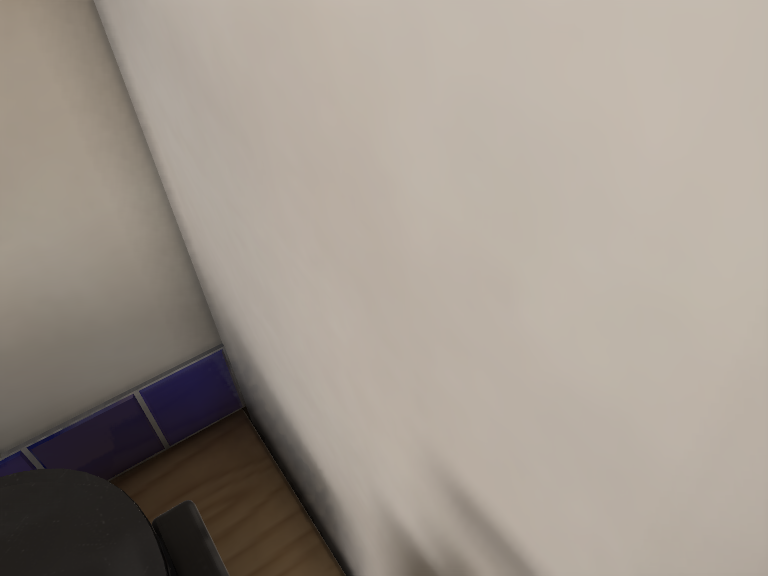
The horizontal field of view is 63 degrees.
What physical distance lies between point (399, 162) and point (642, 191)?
2.85 inches

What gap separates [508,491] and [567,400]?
6.2 cm

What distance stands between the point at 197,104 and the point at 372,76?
18.2cm

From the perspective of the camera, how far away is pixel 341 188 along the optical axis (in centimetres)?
19.6

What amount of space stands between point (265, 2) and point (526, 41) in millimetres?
108

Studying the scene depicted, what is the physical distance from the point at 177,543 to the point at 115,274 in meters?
0.230

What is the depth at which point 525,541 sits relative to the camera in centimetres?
19.5

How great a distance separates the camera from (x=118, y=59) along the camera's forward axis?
43.8cm

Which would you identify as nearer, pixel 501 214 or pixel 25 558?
pixel 501 214

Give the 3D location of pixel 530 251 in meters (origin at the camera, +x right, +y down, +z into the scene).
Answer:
(0.029, -0.007, 0.126)

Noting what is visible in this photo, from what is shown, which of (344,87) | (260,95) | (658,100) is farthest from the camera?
(260,95)

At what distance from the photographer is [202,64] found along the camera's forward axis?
0.873 ft

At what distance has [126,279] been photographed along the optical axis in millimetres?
554

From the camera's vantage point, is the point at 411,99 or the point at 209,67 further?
the point at 209,67

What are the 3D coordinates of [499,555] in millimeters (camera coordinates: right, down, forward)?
(40, 93, 221)

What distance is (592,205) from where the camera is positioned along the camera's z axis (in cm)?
10.5

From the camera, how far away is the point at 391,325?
211mm

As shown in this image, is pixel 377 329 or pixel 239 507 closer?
pixel 377 329

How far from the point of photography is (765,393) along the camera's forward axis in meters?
0.092

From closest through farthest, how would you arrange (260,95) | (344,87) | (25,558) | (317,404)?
(344,87)
(260,95)
(317,404)
(25,558)

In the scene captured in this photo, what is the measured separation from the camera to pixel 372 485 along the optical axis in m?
0.346

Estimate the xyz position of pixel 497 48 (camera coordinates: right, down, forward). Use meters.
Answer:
(0.019, -0.041, 0.108)
